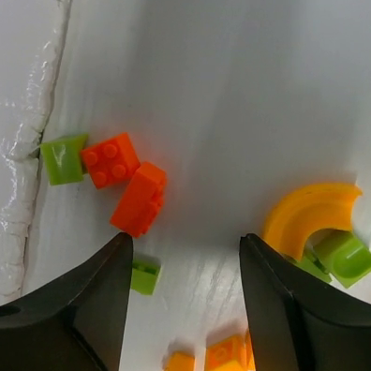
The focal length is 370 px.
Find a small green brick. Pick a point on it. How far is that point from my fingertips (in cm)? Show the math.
Where the fingertips would meet: pixel (185, 242), depth: about 14.9 cm
Small green brick: pixel (145, 275), depth: about 15.4 cm
Forward = object depth - fingertip depth = 15.4 - 14.9 = 0.5 cm
Right of the fingertips: about -1.7 cm
Down from the fingertips: about 1.5 cm
Straight-line distance = sqrt(forward^2 + right^2 + down^2) = sqrt(0.5^2 + (-1.7)^2 + 1.5^2) = 2.3 cm
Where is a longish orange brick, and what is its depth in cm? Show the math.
Location: (139, 199)
Opposite edges: (125, 231), (159, 169)
Size in the image = sqrt((159 - 125)^2 + (231 - 169)^2) = 71 px
Physical size: about 2.7 cm
Depth = focal length * physical size / size in the image = 370 * 2.7 / 71 = 14.1 cm
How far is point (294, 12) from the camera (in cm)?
12.4
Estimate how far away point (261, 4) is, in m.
0.124
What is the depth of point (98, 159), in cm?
13.3
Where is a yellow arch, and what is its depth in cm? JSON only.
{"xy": [312, 211], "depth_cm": 13.9}
